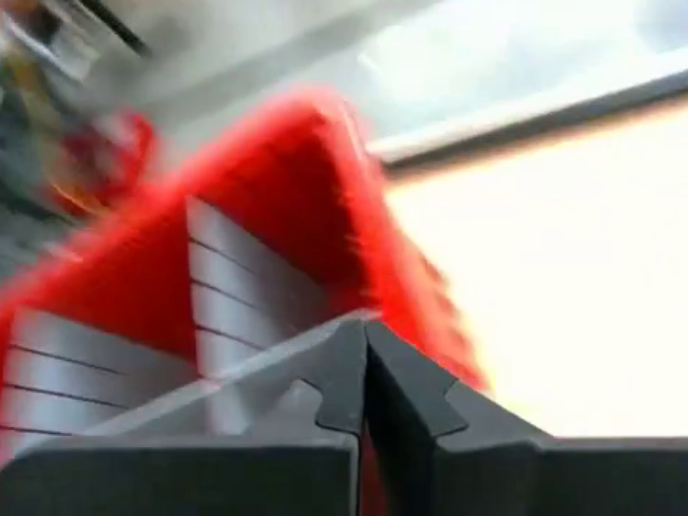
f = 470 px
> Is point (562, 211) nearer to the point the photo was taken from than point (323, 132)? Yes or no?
No.
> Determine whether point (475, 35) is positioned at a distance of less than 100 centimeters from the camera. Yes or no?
No.
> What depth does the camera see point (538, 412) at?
About 34.5 centimeters.
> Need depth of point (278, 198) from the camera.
About 33.5 centimeters.
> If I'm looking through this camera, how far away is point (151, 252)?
About 35.3 centimeters.
